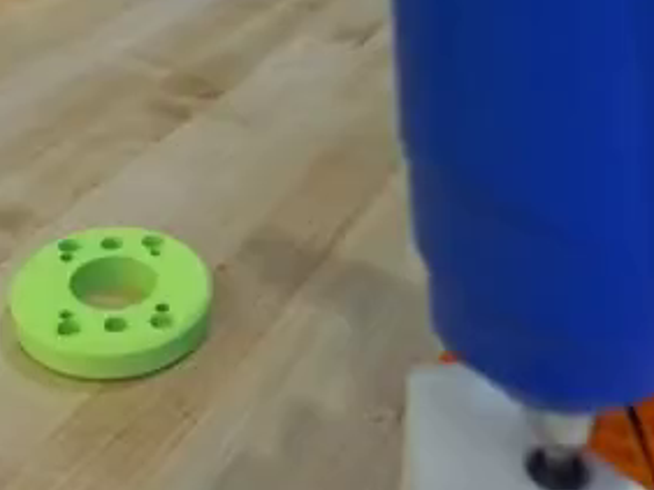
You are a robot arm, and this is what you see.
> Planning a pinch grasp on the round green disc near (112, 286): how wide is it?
roughly 84 millimetres
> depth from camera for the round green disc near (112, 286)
roughly 398 millimetres
